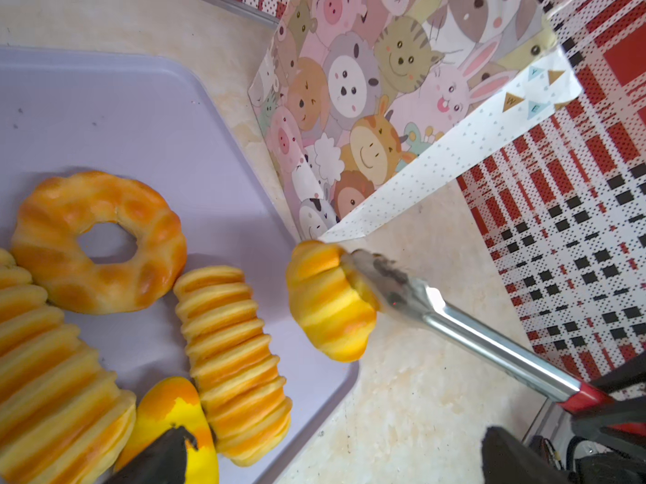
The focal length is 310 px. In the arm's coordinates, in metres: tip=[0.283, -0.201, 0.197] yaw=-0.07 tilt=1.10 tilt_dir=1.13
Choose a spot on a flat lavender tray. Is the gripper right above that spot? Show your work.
Flat lavender tray: pixel (31, 117)
Where the gripper would land: (198, 454)
Offset right in the image ≈ -0.162 m
Offset up in the image ≈ 0.215 m
Image right, in the arm's axes = (cos(yaw), sin(yaw)) = (cos(-0.07), sin(-0.07)) = (0.998, -0.070)
Image up, in the arm's axes = (-sin(yaw), cos(yaw)) = (0.070, 0.998)
Move = offset right × image right + offset up × image up = -0.162 × (0.998, -0.070) + 0.215 × (0.070, 0.998) = (-0.147, 0.226) m
Target = tip + move = (0.283, -0.201) + (-0.147, 0.226) = (0.136, 0.025) m
Length of the move = √((-0.147)² + 0.226²) = 0.270 m
Lined up (within 0.02 m)? 0.270 ≥ 0.02, so no
